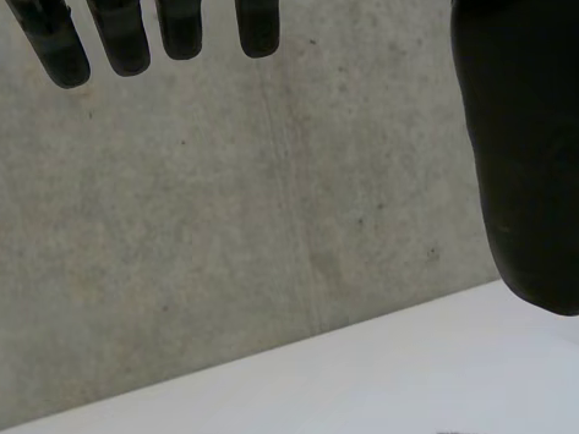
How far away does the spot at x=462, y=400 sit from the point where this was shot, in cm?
Maybe 54.7 cm.

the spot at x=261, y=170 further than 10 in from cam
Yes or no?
yes

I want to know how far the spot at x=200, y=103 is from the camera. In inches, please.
That's 25.6 in.

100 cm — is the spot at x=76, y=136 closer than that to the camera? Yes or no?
yes

